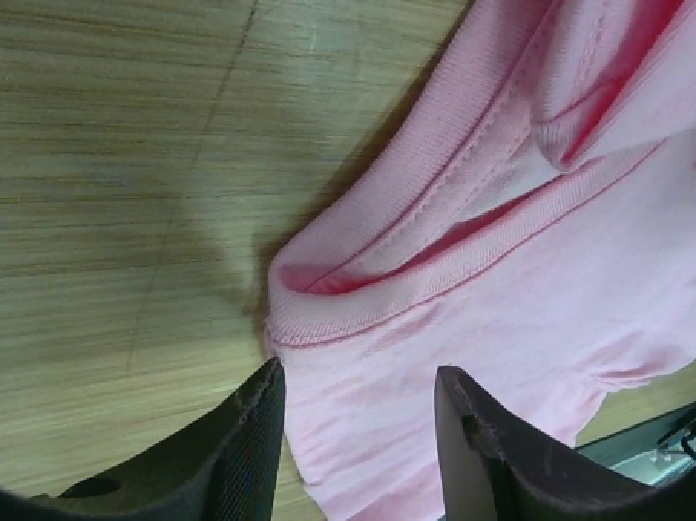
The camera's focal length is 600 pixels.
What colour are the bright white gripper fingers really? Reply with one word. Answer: Black
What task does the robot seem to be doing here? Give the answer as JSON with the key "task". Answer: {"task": "handling a piece of clothing, possibly to fold it or pick it up"}
I'd like the distance from the camera to point [256, 45]. Measure in inches. Answer: around 3.7in
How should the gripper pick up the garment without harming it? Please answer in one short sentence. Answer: Pinch a fold of the fabric gently and lift slowly so it doesn't stretch or snag.
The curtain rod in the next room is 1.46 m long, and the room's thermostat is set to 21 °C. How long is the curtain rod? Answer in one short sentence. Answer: The curtain rod is 1.46 m long.
